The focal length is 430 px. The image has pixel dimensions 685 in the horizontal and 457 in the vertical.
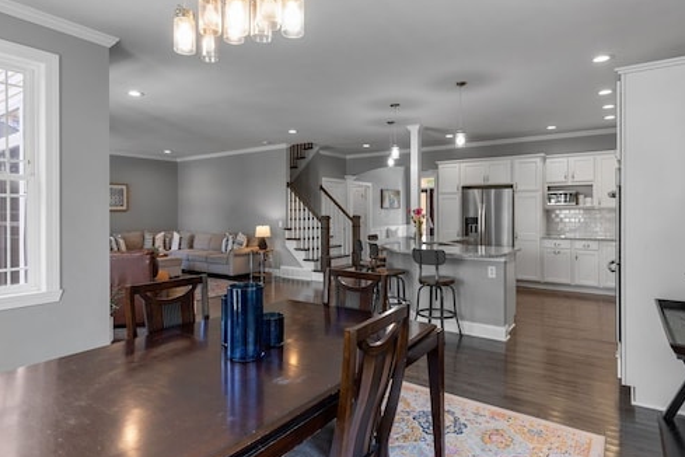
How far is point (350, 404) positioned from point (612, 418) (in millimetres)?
2300

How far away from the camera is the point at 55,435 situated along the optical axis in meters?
1.09

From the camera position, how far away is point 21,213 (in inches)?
114

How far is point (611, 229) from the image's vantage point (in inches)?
276

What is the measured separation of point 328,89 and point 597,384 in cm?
359

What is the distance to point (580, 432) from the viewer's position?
2.61 metres

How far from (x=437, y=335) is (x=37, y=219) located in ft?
9.00

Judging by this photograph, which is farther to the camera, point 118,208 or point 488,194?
point 118,208

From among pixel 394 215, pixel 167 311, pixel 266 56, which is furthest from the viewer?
pixel 394 215

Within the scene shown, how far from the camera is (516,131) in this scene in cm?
688

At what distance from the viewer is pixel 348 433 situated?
4.53ft

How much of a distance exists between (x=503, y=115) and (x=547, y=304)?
2675 millimetres

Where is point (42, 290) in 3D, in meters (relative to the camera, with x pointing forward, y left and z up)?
(2.90, 2.05, -0.42)

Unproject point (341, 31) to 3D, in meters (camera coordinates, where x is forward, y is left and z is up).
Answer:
(3.10, 0.01, 1.45)

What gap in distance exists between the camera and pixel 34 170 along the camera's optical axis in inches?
113

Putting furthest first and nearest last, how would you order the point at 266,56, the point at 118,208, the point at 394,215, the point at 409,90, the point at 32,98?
the point at 394,215 → the point at 118,208 → the point at 409,90 → the point at 266,56 → the point at 32,98

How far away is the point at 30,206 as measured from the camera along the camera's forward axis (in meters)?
2.89

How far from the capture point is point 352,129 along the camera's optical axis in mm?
6870

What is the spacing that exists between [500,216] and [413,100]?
313 centimetres

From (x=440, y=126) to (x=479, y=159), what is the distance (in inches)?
61.0

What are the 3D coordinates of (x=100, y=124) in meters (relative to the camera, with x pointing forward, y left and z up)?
(3.17, 1.82, 0.79)

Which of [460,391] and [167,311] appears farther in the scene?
[460,391]
